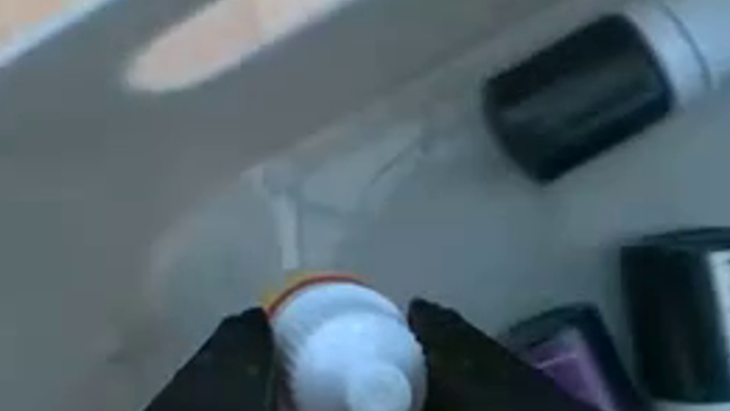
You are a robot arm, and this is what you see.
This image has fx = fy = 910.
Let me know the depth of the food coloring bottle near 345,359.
3.6 in
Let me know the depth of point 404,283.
6.1 in
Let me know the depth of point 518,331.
5.9 in
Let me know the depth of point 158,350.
6.3 in
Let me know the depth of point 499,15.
6.0 in
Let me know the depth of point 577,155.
5.7 in
